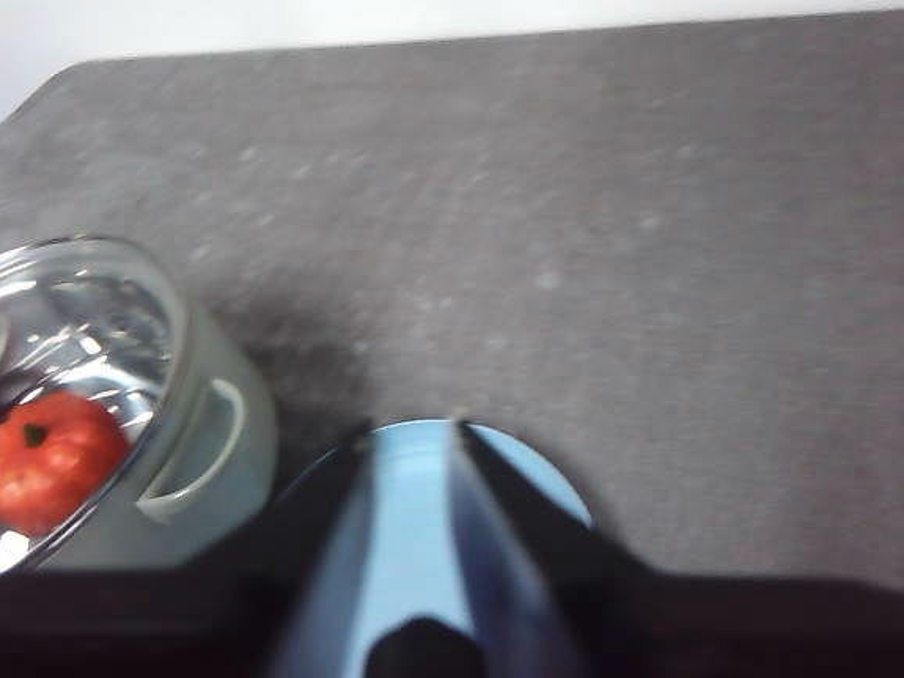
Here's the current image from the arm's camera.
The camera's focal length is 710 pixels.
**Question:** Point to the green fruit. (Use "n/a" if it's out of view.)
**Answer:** n/a

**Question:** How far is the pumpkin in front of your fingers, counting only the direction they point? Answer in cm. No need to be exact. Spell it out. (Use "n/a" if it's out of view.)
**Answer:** Twenty-one centimetres

